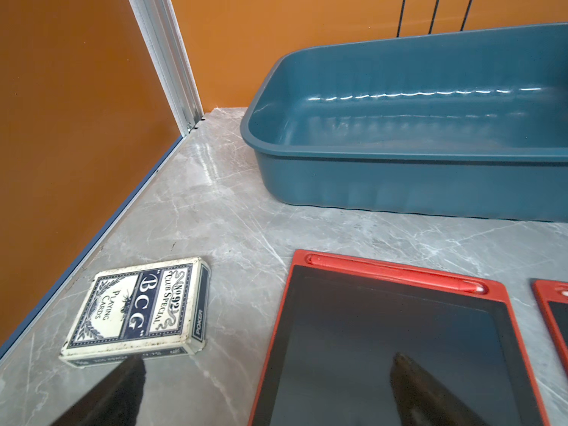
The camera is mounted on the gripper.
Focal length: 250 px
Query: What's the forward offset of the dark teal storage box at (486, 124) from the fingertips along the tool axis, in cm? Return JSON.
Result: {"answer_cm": 24.5}
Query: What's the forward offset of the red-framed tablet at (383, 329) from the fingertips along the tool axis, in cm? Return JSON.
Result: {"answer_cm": 5.6}
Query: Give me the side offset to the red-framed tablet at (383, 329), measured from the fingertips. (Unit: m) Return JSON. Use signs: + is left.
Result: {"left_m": -0.075}
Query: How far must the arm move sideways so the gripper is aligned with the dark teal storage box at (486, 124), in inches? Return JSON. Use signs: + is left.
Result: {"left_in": -9.9}
